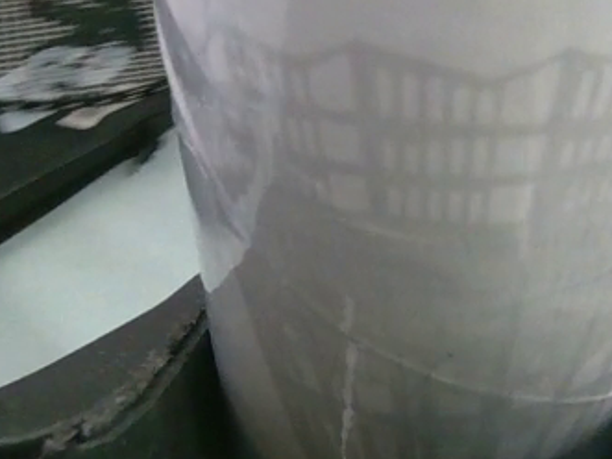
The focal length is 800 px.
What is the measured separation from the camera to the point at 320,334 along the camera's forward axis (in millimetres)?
76

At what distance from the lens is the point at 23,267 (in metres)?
0.497

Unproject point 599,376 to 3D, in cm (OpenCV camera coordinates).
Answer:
(3.2, 1.6, 8.3)

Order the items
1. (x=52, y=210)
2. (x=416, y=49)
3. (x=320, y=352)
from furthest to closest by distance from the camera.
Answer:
1. (x=52, y=210)
2. (x=320, y=352)
3. (x=416, y=49)

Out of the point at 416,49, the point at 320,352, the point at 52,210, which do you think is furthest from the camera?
the point at 52,210

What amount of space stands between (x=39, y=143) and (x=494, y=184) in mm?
540

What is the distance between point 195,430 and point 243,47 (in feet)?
0.163

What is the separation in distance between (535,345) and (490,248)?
0.014 meters

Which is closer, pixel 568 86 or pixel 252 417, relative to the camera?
pixel 568 86

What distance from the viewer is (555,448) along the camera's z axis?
0.285 ft

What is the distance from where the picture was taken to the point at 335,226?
0.067 metres

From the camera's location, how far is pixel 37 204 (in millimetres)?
520

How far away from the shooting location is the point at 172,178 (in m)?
0.545

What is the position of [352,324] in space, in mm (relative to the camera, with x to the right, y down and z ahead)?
(5, 9, 74)

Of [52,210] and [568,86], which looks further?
[52,210]

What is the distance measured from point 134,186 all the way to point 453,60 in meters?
0.502

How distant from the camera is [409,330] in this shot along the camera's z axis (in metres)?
0.072

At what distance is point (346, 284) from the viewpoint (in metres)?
0.071

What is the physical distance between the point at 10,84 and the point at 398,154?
1.970 feet

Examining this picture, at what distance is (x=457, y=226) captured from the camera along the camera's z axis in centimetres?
6.4

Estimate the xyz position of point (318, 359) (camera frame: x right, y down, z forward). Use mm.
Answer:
(2, 12, 79)

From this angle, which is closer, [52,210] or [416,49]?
[416,49]
